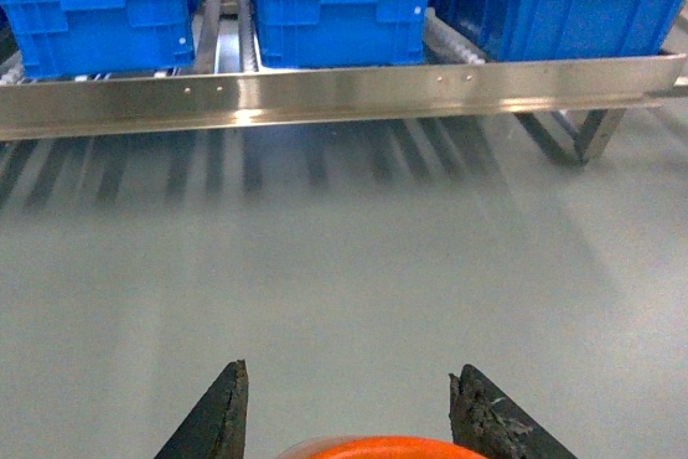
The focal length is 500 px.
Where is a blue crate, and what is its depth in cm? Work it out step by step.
Pixel: (91, 10)
Opposite edges: (9, 18), (186, 4)
Span in the image = sqrt((186 - 9)^2 + (18 - 4)^2) = 178 px
True span ≈ 30.3 cm
Distance from the camera = focal length * true span / span in the image = 500 * 30.3 / 178 = 85.1 cm
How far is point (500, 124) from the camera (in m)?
1.438
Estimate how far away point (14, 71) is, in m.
0.984
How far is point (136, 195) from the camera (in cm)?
121.8
